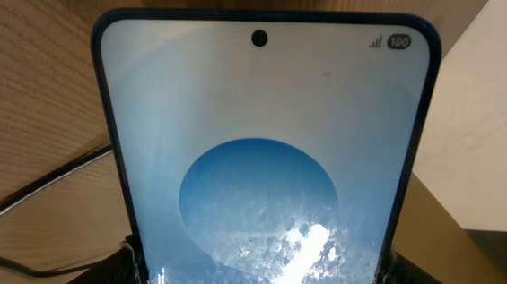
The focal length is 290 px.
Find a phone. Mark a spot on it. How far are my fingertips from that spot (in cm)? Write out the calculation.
Where the fingertips would meet: pixel (260, 264), depth ≈ 9.5 cm
Phone: pixel (266, 103), depth ≈ 7.1 cm
Forward = object depth - fingertip depth = 7.1 - 9.5 = -2.4 cm
Right of the fingertips ≈ 0.2 cm
Down from the fingertips ≈ -4.8 cm
Total distance = √(forward² + right² + down²) = √((-2.4)² + 0.2² + (-4.8)²) = 5.4 cm
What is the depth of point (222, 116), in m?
0.073
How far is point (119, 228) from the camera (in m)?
0.282
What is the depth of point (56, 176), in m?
0.160
